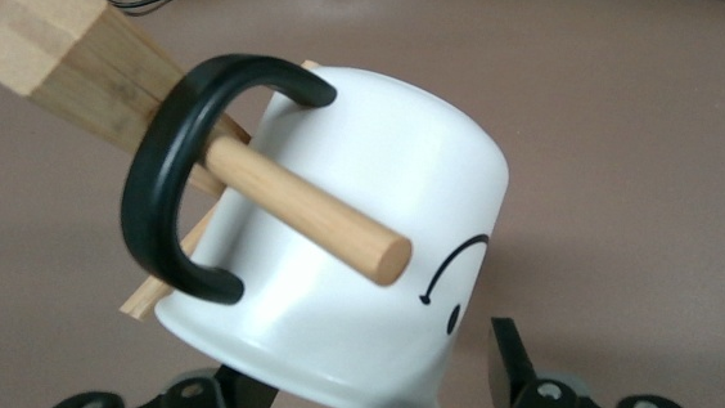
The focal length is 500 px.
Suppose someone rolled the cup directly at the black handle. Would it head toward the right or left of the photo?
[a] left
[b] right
a
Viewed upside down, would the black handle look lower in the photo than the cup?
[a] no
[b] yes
b
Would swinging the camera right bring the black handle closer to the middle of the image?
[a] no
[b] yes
a
